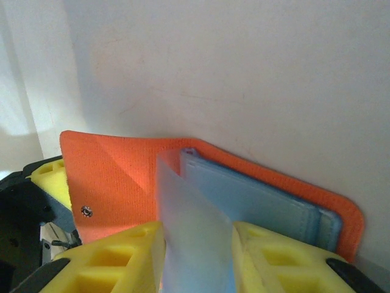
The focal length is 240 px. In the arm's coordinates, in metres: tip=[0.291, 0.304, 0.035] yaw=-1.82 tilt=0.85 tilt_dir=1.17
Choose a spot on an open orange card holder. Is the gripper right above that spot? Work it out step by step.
Open orange card holder: at (116, 177)
Where the gripper would land: (213, 222)
Gap right in the image ≈ -0.059 m
Gap up in the image ≈ 0.002 m
Image right, in the arm's axes = (cos(yaw), sin(yaw)) = (cos(-1.82), sin(-1.82)) = (-0.247, -0.969)
Image up, in the arm's axes = (-sin(yaw), cos(yaw)) = (0.969, -0.247)
Move = gap right · image right + gap up · image up = -0.059 · (-0.247, -0.969) + 0.002 · (0.969, -0.247) = (0.017, 0.057) m
Goal = tip + move = (0.291, 0.304) + (0.017, 0.057) = (0.308, 0.361) m
Distance to move = √(0.017² + 0.057²) = 0.059 m
Lined up (within 0.02 m)? 0.059 ≥ 0.02, so no
